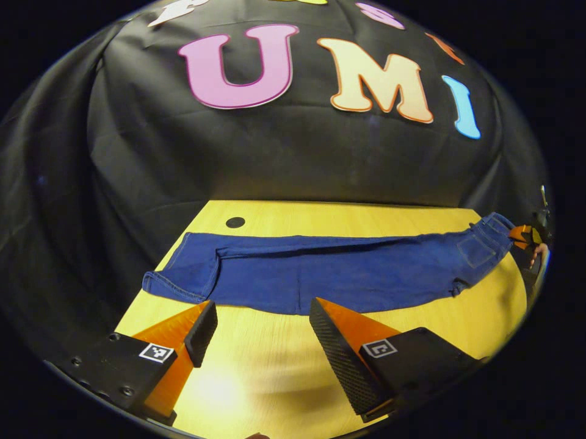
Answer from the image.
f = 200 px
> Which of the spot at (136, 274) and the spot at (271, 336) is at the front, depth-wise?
The spot at (271, 336) is the nearer one.
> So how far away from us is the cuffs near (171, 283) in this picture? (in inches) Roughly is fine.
Depth: 12 in.
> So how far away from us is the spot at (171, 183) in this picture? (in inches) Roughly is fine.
The camera is 21 in from the spot at (171, 183).
